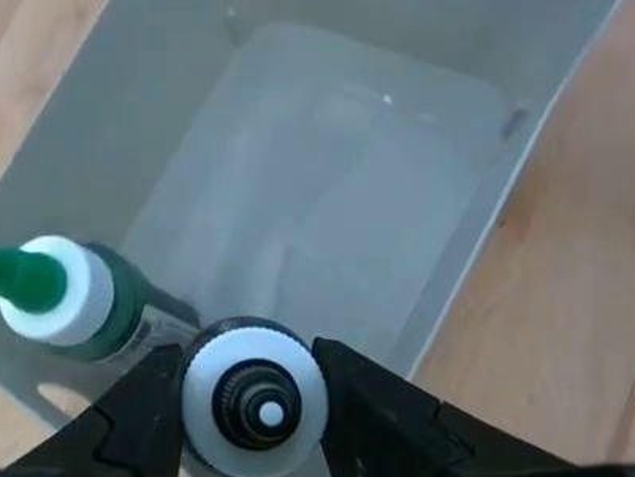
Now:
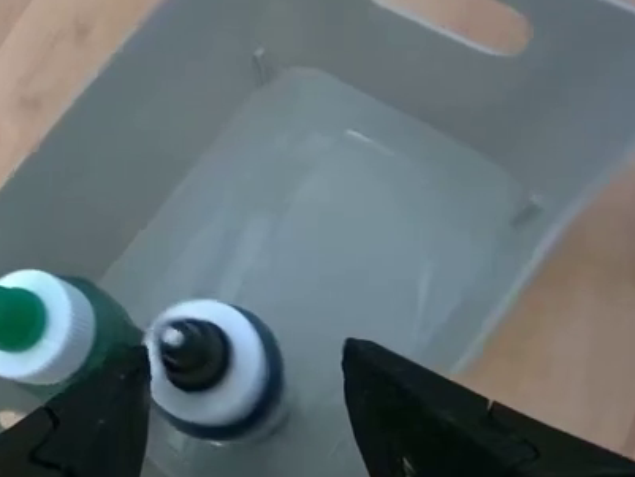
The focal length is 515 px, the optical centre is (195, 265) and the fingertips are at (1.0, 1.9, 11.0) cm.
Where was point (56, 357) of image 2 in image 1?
[77, 317]
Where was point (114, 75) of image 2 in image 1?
[101, 47]
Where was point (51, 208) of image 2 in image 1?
[57, 179]
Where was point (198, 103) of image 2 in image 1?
[185, 69]
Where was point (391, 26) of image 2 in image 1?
out of view
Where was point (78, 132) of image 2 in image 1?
[73, 105]
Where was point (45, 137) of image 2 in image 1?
[42, 110]
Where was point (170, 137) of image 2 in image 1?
[164, 104]
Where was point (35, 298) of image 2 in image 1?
[55, 262]
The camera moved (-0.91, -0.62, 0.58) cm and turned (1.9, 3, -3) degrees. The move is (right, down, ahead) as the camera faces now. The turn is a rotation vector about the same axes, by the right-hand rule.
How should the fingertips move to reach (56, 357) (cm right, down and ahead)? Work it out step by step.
In image 1: (77, 317)
Lens distortion: small
With the camera's turn undone = (77, 317) rotated by (-1.9, -3, 3) degrees = (45, 328)
Disparity in y = 328 − 357 = -29 px
Pixels from centre = 328 − 265 = 63 px
Depth = (focal length × move down − pixels from centre × move ahead) / disparity = (515 × (-0.62) − 63 × 0.58) / (-29) = (-319.3 − 36.54) / (-29) = -355.84 / (-29) = 12.3 cm
Right of the camera = (x − centre x) × depth / focal length = (56 − 195) × 12.3 / 515 = -3.3 cm
Down from the camera = (y − centre y) × depth / focal length = (357 − 265) × 12.3 / 515 = 2.2 cm
Offset = (right, down, depth) − fingertips = (-3.3, 2.2, 12.3) − (1.0, 1.9, 11.0) = (-4.3, 0.3, 1.3) cm
Between the fingers? maybe
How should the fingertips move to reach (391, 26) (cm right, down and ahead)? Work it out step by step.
In image 1: out of view, so can't triangulate
Depth ≈ 19.3 cm
Right of the camera ≈ 7.4 cm
Down from the camera ≈ -9.1 cm
Offset = (right, down, depth) − fingertips = (7.4, -9.1, 19.3) − (1.0, 1.9, 11.0) = (6.4, -11.0, 8.3) cm
Between the fingers? no
